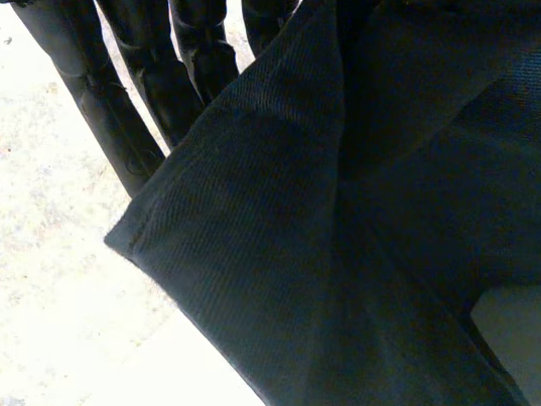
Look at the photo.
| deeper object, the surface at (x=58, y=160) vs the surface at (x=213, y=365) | the surface at (x=58, y=160) |
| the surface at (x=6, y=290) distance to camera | 59.6 cm |
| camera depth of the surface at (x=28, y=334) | 61.6 cm |
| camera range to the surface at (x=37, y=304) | 61.6 cm |
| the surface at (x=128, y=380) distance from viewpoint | 62.4 cm |
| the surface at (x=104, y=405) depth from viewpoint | 61.0 cm |
